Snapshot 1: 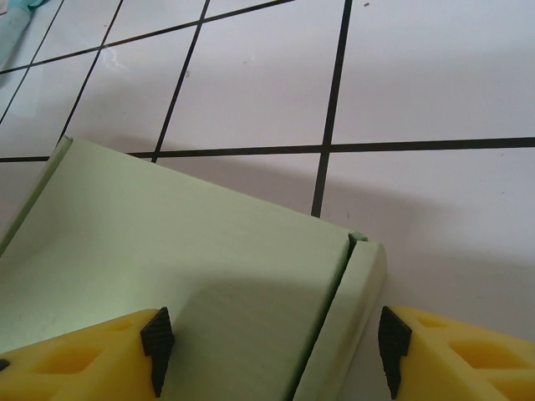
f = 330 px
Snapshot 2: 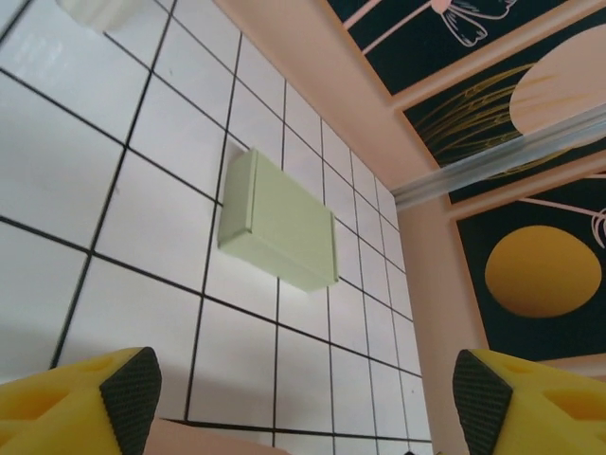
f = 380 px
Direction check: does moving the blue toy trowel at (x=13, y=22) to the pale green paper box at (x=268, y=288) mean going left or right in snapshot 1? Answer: right
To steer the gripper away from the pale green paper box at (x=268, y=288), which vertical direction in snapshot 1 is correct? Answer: down
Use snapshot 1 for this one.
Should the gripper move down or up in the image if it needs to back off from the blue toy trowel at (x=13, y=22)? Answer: down
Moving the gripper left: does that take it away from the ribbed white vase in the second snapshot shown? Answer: No.
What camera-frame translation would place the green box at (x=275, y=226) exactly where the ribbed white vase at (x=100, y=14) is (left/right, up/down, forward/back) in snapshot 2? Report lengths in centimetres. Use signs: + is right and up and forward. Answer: (-14.1, 17.6, -6.8)
